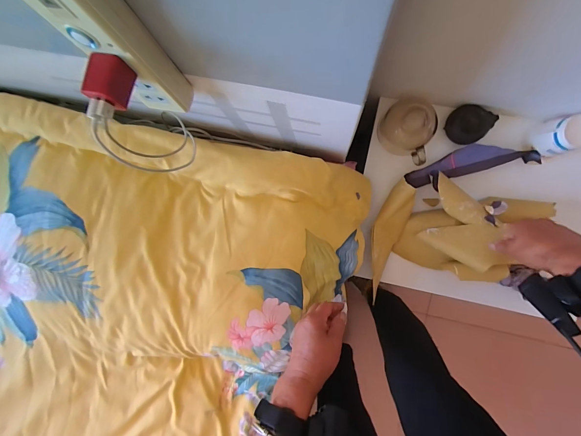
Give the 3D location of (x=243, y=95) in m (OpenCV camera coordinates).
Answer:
(-0.055, -0.146, 0.337)

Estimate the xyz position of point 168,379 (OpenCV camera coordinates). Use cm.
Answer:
(-24.9, 32.9, 58.0)

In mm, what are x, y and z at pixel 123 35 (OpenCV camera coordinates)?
(-135, -147, 230)

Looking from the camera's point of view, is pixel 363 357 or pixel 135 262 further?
pixel 363 357

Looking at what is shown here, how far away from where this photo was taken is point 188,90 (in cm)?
32.9

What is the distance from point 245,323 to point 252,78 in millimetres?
383

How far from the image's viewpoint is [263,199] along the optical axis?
47.4cm

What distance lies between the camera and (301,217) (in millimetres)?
475

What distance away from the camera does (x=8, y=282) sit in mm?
506

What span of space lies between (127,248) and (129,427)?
41.6 centimetres

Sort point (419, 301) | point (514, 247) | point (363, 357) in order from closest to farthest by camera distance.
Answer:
point (514, 247)
point (363, 357)
point (419, 301)

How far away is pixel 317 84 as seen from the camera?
1.604 feet

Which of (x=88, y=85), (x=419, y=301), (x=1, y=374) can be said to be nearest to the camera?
(x=88, y=85)

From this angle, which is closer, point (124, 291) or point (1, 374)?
point (124, 291)

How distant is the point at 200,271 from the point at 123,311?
0.153m

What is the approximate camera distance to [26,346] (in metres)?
0.581

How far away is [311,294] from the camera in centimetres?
49.7

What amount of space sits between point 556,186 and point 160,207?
81.7 cm

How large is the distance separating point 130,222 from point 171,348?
236mm

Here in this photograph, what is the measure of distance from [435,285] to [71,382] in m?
0.797

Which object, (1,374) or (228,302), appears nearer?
(228,302)

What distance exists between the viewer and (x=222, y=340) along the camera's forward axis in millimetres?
487

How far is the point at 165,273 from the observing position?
47.1cm
